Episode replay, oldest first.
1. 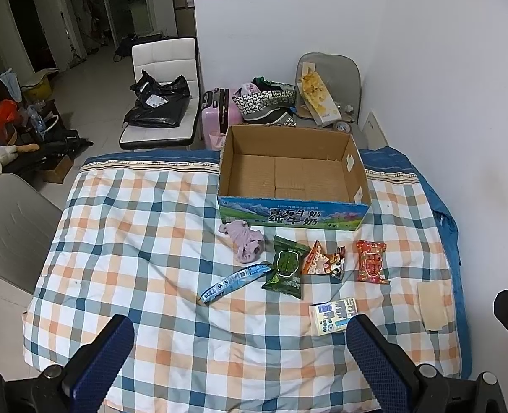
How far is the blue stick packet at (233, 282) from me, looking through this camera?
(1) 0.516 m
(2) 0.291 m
1
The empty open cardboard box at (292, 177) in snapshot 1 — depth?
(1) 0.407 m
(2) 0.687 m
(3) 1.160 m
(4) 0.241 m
2
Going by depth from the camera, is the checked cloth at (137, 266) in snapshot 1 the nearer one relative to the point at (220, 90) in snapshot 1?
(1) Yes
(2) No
1
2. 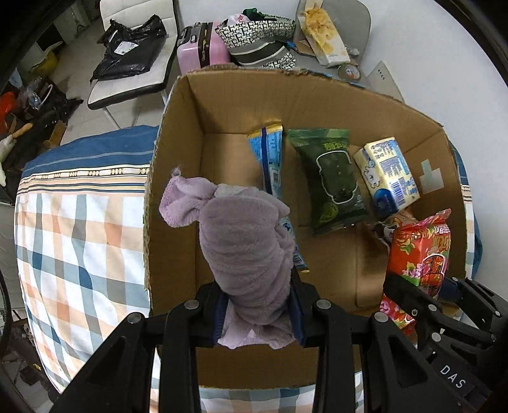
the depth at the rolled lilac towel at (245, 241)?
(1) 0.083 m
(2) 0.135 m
1
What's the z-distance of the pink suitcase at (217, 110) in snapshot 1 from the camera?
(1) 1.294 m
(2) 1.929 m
1
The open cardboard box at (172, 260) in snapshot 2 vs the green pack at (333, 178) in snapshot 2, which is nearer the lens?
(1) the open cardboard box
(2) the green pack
1
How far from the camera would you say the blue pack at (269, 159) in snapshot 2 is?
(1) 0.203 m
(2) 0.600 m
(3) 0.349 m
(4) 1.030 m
1
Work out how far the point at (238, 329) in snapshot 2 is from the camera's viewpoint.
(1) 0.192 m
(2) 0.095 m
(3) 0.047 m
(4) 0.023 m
2
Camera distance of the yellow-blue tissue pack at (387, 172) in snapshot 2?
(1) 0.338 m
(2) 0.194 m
2
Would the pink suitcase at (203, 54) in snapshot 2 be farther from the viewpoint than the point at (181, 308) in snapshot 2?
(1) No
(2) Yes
2
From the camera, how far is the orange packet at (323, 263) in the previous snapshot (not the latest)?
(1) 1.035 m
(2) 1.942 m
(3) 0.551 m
3
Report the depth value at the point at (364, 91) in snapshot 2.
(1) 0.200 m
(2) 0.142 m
2
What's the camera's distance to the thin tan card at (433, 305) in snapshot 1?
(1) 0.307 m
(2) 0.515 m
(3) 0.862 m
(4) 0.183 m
2
